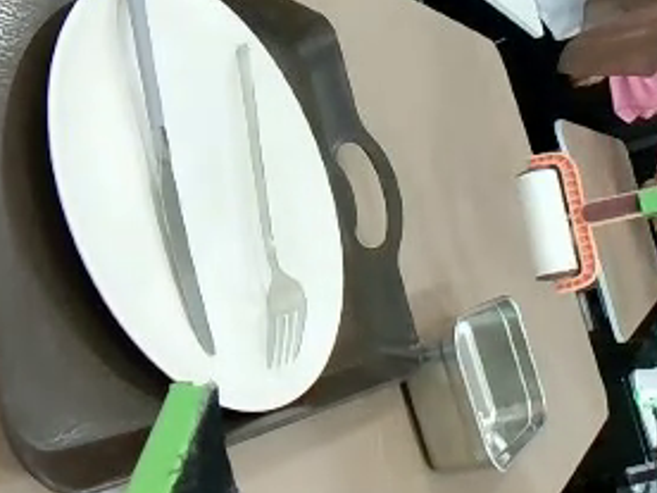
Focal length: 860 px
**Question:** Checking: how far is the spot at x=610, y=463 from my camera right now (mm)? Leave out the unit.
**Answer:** 2194

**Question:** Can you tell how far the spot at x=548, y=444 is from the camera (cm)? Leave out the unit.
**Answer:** 93.8

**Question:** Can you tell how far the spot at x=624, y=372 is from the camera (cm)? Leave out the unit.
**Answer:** 207.7

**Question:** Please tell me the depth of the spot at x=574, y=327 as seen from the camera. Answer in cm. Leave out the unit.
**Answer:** 117.9

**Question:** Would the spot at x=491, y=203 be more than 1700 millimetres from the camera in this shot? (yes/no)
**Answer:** No

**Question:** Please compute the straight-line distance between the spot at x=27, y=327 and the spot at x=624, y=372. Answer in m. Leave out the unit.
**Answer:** 1.946

